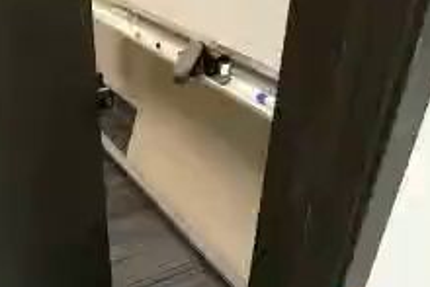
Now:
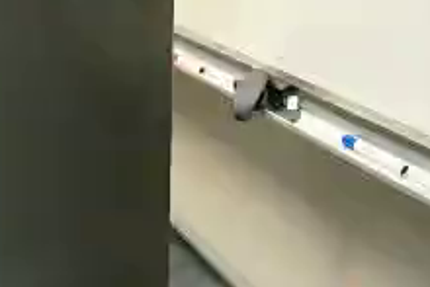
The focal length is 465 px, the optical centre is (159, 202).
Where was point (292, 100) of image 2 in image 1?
[224, 67]
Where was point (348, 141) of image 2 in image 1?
[261, 97]
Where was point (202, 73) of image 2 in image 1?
[157, 47]
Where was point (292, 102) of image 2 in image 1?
[224, 69]
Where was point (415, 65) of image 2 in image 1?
hidden
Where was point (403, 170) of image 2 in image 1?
hidden
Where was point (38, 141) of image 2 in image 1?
out of view
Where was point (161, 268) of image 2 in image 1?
[97, 195]
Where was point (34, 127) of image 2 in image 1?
out of view
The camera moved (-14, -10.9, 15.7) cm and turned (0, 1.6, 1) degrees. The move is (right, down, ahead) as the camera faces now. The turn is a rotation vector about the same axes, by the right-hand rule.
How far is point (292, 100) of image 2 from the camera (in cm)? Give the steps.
Same point in image 1: (224, 67)
Lens distortion: small
With the camera's turn undone = (224, 67) rotated by (0, -1.6, -1) degrees = (208, 66)
Disparity in x = 208 - 292 = -84 px
Pixels from centre = 208 - 159 = 49 px
Depth = (focal length × move right - pixels from centre × move ahead) / disparity = (465 × (-14) - 49 × 15.7) / (-84) = (-6510 - 769.3) / (-84) = -7279.3 / (-84) = 86.7 cm
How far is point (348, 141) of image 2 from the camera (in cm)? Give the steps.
Same point in image 1: (261, 97)
Lens distortion: small
With the camera's turn undone = (261, 97) rotated by (0, -1.6, -1) degrees = (246, 96)
Disparity in x = 246 - 348 = -102 px
Pixels from centre = 246 - 159 = 87 px
Depth = (focal length × move right - pixels from centre × move ahead) / disparity = (465 × (-14) - 87 × 15.7) / (-102) = (-6510 - 1365.9) / (-102) = -7875.9 / (-102) = 77.2 cm
